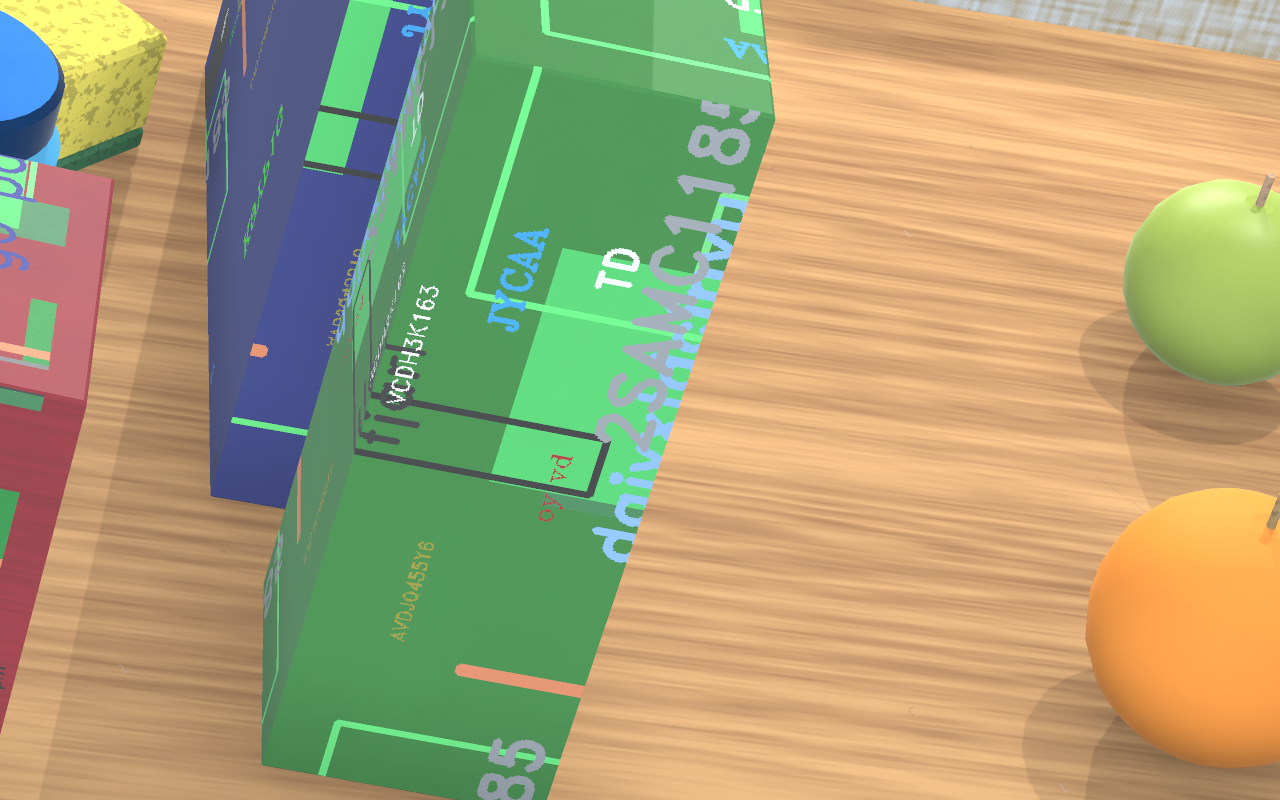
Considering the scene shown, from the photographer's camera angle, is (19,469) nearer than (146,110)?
Yes

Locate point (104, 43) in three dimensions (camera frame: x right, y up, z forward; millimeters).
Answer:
(-146, 97, 1560)

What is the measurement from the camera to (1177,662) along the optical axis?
145.3 centimetres

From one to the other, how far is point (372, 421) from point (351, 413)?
2.2 centimetres

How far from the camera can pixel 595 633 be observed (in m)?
1.370

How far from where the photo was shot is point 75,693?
139.3 centimetres

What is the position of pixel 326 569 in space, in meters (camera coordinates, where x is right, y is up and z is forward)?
(-0.074, -0.040, 1.355)

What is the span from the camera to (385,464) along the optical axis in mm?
1338

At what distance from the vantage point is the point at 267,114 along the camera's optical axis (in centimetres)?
149.0

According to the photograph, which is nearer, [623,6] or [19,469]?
[19,469]

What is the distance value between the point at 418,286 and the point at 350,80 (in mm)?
106

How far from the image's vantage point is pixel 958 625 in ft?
4.966

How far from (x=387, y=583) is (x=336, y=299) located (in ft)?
0.347

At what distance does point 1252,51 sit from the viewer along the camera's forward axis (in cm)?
218.1

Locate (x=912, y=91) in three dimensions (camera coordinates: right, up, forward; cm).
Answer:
(8.2, 9.3, 172.8)

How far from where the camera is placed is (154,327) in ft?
5.004

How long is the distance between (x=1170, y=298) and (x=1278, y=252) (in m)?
0.033

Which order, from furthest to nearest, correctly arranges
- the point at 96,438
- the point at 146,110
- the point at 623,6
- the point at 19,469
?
the point at 146,110 → the point at 96,438 → the point at 623,6 → the point at 19,469

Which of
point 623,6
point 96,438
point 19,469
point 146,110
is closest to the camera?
point 19,469

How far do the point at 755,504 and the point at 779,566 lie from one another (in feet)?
0.086

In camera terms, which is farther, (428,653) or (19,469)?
(428,653)

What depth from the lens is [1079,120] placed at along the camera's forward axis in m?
1.741

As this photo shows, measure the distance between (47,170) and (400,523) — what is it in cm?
13.7
